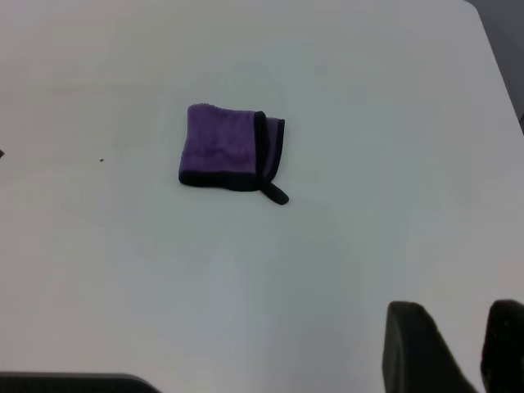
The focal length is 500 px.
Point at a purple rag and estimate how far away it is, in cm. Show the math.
Pixel: (233, 146)
Edges: (185, 145), (279, 159)
Apparent size = sqrt((279 - 185)^2 + (159 - 145)^2) = 95 px
True size: about 11.1 cm
Depth = focal length * true size / apparent size = 500 * 11.1 / 95 = 58.4 cm
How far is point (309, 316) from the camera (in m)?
0.49
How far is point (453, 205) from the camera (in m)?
0.56
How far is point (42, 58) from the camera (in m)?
0.68
